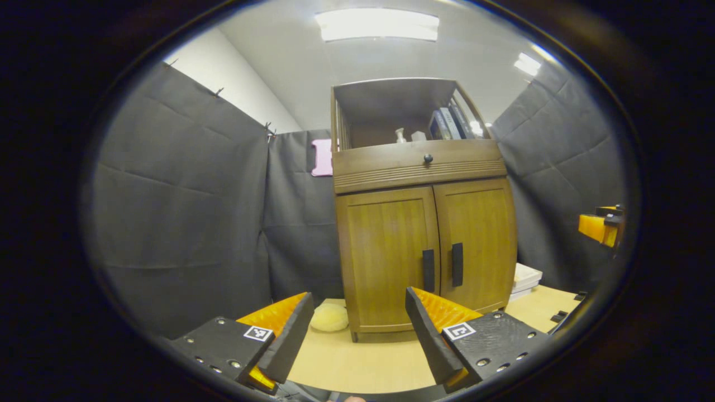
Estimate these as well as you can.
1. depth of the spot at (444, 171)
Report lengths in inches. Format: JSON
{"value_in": 9.8}
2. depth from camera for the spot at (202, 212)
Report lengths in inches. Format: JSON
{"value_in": 12.1}
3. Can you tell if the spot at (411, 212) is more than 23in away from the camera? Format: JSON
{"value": false}
